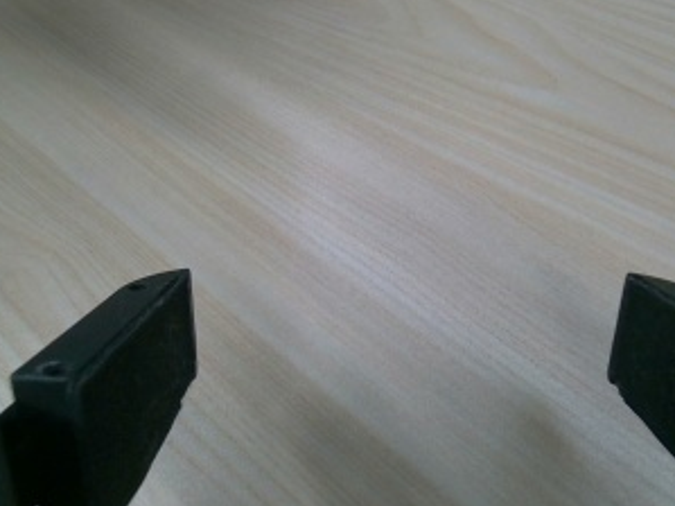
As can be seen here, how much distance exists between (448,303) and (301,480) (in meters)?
0.058

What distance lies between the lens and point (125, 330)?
69mm

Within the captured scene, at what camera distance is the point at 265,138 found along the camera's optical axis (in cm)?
17.1

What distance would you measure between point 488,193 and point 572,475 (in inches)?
3.18

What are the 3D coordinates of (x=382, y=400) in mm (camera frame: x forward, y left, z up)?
(123, -11, -37)

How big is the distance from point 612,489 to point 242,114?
157 millimetres

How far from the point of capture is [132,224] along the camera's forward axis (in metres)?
0.158

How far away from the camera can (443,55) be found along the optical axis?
0.183 m

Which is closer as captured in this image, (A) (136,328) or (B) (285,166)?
(A) (136,328)

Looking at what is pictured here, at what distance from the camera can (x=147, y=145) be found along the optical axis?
0.175 meters

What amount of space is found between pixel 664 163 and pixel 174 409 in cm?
15.5

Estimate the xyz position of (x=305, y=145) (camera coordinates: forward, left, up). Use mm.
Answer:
(168, 11, 36)

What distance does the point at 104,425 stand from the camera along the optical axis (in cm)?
6.3

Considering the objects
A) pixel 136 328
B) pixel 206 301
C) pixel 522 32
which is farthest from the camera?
pixel 522 32

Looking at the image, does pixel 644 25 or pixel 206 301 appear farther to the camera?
pixel 644 25

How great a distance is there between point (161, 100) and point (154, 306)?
0.134 m

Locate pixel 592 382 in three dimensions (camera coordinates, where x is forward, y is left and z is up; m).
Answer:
(0.119, -0.064, -0.032)

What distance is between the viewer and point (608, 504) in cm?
10.6

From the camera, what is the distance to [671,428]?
0.075 m

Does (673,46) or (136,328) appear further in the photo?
(673,46)

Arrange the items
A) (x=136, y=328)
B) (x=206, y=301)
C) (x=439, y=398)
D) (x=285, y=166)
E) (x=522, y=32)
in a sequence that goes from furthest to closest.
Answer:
(x=522, y=32) > (x=285, y=166) > (x=206, y=301) > (x=439, y=398) > (x=136, y=328)

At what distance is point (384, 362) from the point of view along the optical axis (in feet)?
0.419

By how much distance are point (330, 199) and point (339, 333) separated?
4.4 centimetres
